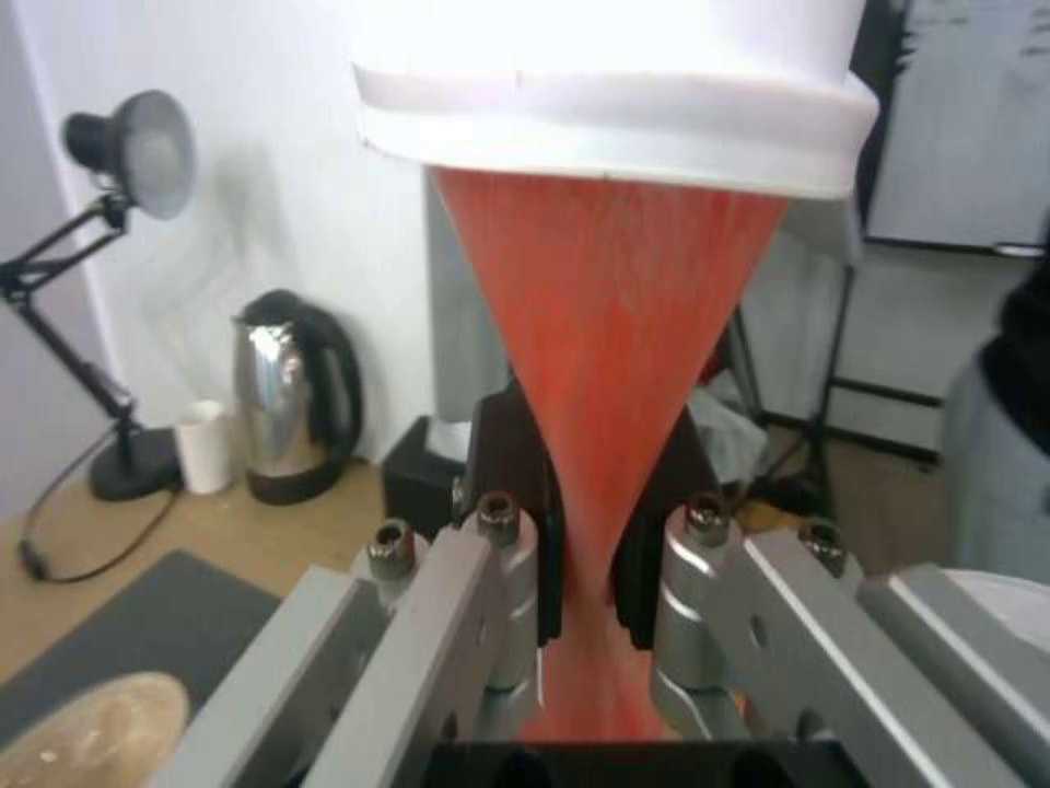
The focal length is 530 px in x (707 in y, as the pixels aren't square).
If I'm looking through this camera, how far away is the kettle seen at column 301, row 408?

31.2 inches

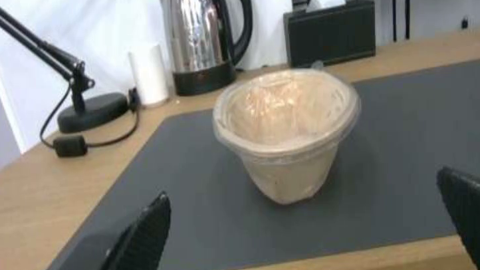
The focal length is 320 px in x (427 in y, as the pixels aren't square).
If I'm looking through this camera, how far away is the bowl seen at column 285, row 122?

15.9 inches

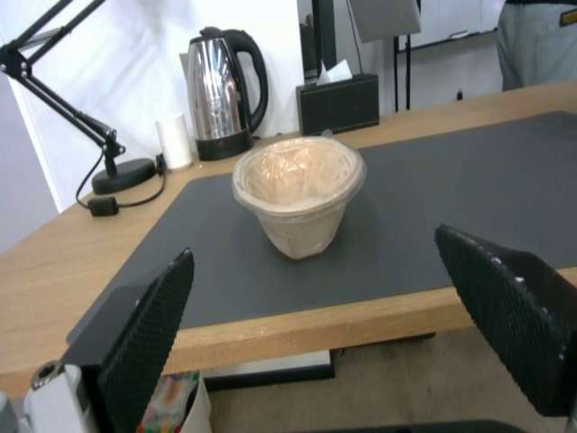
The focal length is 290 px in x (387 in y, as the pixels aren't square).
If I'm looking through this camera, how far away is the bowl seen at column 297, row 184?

15.9 inches

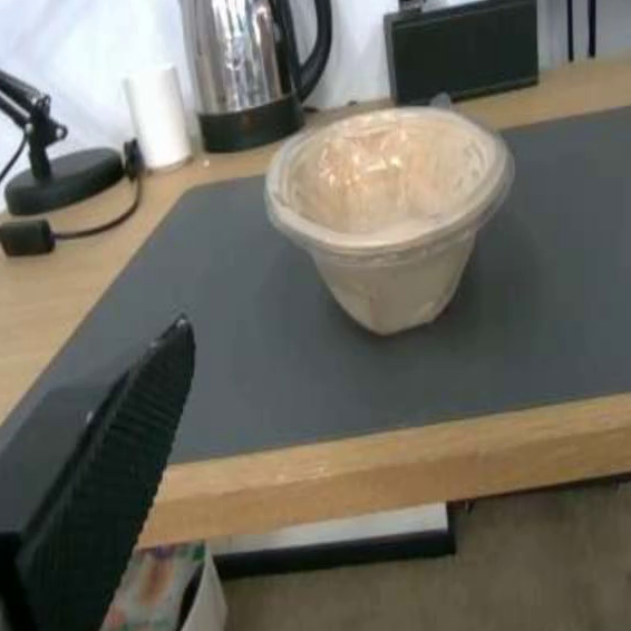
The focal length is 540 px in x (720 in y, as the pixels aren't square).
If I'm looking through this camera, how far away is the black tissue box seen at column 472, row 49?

28.5 inches

